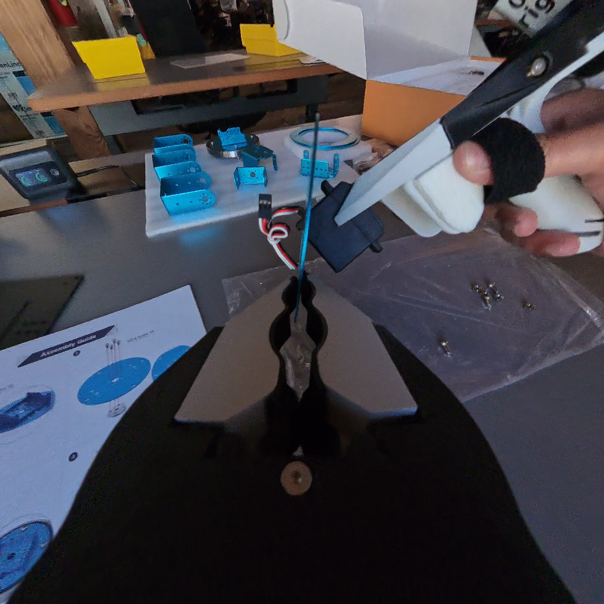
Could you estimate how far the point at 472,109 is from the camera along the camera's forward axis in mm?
111

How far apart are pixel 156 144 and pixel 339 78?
4728mm

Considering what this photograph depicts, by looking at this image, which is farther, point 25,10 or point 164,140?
point 25,10

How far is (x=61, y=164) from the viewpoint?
1.249 ft

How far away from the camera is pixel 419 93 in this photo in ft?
1.281

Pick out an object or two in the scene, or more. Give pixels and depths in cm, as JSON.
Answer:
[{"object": "servo", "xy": [340, 238], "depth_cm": 15.3}, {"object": "grey table", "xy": [114, 254], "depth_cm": 29.5}]

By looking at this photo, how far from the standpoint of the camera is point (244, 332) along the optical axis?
9.3 cm

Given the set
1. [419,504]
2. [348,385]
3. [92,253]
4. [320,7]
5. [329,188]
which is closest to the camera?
[419,504]

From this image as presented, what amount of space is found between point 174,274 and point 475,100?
0.890 feet

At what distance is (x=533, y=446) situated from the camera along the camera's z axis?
0.156m

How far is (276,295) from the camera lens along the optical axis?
4.46 inches

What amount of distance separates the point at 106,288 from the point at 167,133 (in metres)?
2.614

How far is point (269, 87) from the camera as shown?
1.095m

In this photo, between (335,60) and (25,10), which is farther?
(25,10)

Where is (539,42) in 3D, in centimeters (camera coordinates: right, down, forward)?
(9.6, -10.5, 10.2)

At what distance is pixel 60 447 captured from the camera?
166 millimetres

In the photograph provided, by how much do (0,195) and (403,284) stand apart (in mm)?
623

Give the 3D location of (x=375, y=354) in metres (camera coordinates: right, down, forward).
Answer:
(0.024, 0.017, 0.083)
